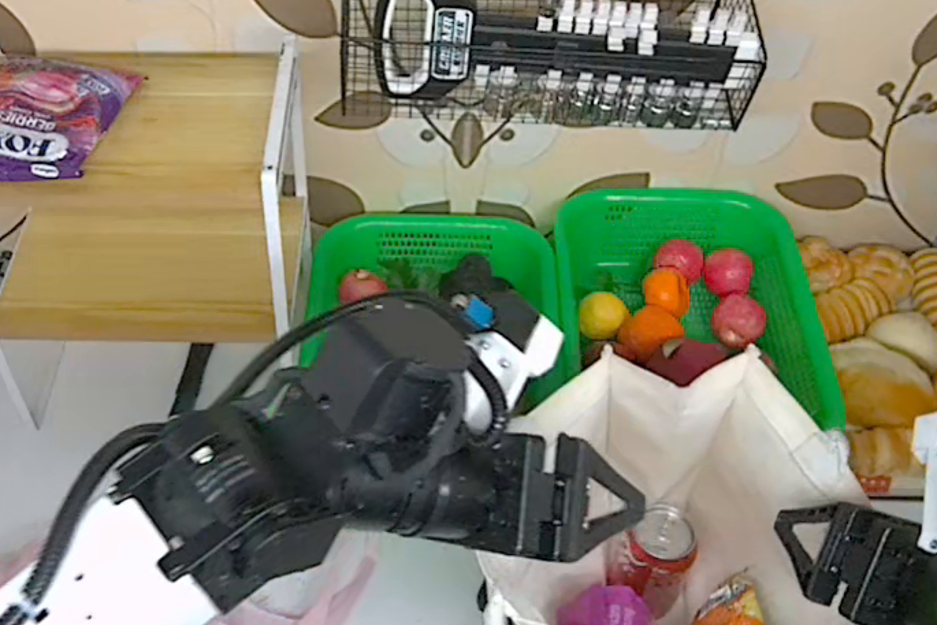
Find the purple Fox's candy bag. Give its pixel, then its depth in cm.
(30, 118), 85.1 cm
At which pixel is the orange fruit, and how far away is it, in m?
(666, 289), 1.138 m
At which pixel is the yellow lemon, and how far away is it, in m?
(603, 313), 1.125 m
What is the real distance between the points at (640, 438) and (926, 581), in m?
0.255
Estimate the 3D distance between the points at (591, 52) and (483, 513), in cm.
47.2
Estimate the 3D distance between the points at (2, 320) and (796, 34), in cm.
83.8
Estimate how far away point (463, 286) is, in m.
1.128
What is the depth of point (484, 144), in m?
1.128
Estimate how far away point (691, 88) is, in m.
0.874
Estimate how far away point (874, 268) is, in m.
1.158
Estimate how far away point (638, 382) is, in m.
0.769
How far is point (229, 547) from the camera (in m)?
0.431
